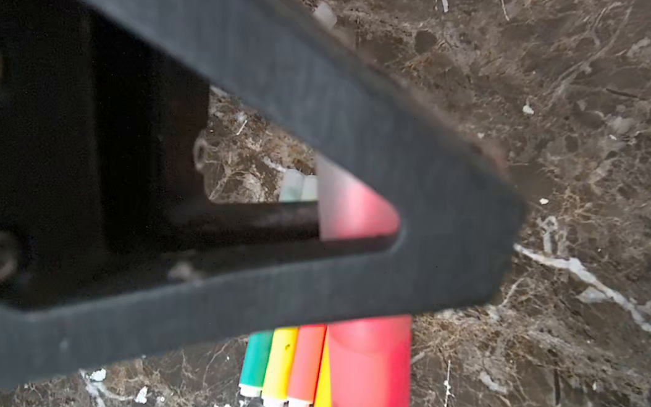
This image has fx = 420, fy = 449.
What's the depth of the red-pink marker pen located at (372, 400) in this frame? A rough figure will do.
about 75 millimeters
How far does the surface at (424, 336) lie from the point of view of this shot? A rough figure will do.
about 224 millimeters
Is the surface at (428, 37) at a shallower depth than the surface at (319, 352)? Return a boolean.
false
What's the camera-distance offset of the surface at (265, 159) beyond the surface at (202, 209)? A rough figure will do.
about 213 millimeters
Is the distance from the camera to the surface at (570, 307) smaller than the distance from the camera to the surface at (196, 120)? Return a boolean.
false
